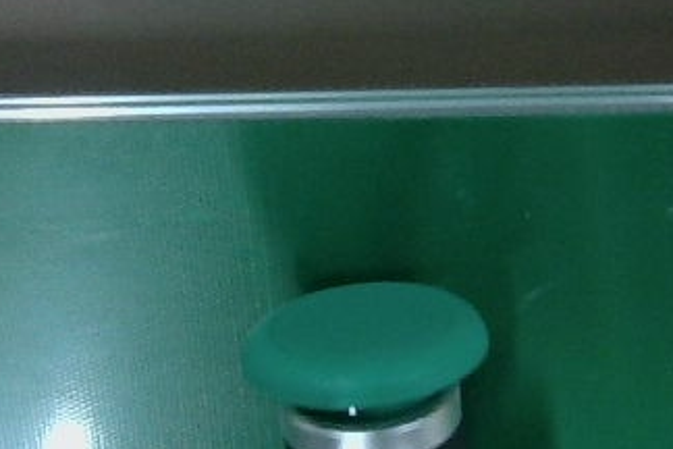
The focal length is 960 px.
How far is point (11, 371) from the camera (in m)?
0.17
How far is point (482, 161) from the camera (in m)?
0.16
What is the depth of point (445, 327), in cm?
15.7
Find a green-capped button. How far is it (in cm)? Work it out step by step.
Position in the image: (368, 346)
Opposite edges: (246, 348), (487, 348)
Size in the image = 487 − 246 = 241 px
Real size ≈ 3.9 cm
Depth = focal length × real size / size in the image = 960 × 3.9 / 241 = 15.5 cm
